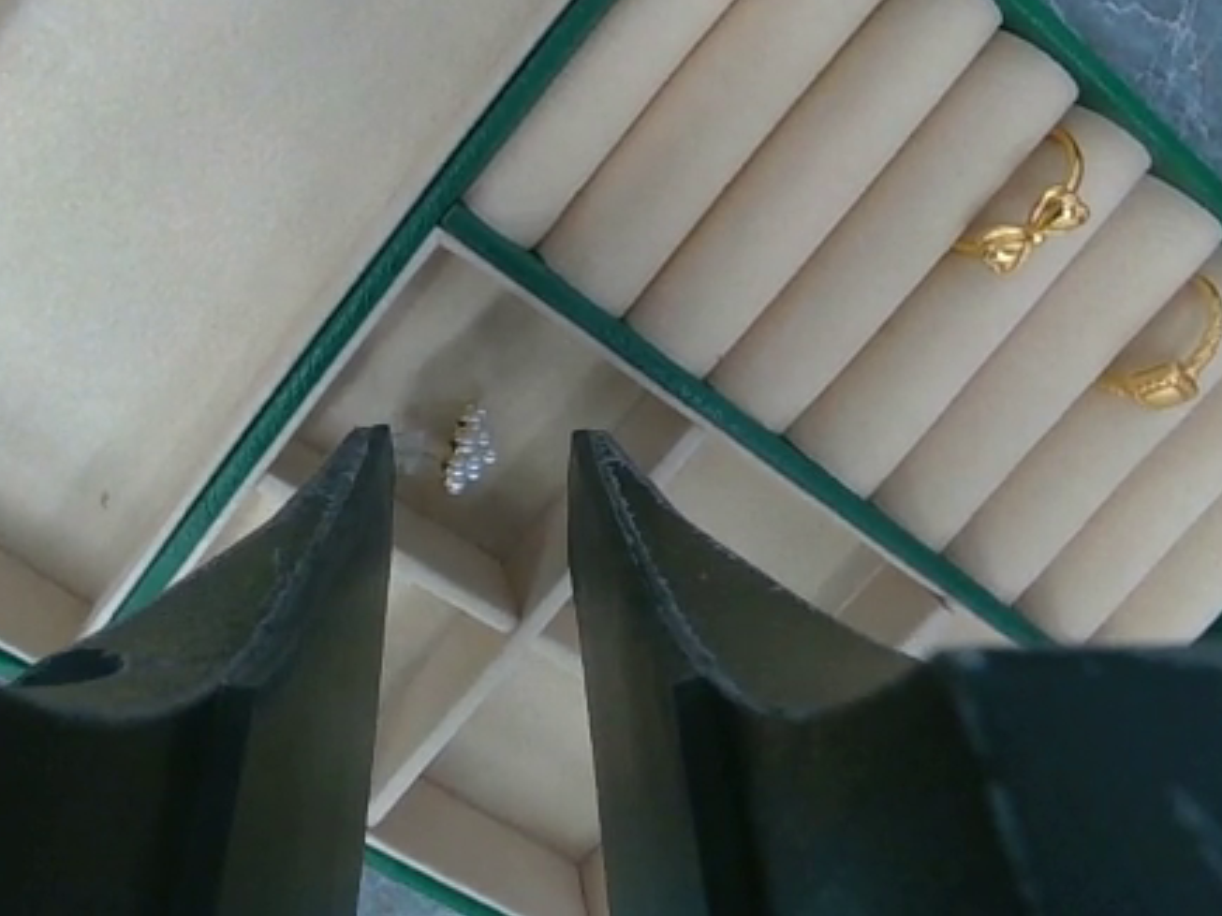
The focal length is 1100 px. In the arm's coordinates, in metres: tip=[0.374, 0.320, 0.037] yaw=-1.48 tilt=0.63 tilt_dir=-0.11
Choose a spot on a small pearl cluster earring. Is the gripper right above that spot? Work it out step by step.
Small pearl cluster earring: pixel (467, 448)
Where the gripper would land: (467, 417)
Error right in the image ≈ 0.000 m
Error up in the image ≈ -0.005 m
Image right, in the arm's axes = (cos(yaw), sin(yaw)) = (cos(-1.48), sin(-1.48)) = (0.091, -0.996)
Image up, in the arm's axes = (-sin(yaw), cos(yaw)) = (0.996, 0.091)
Move = error right · image right + error up · image up = 0.000 · (0.091, -0.996) + (-0.005) · (0.996, 0.091) = (-0.005, 0.000) m
Goal = tip + move = (0.374, 0.320) + (-0.005, 0.000) = (0.369, 0.320) m
Length of the move = √((-0.005)² + 0.000²) = 0.005 m
Lined up (within 0.02 m)? 0.005 < 0.02, so yes
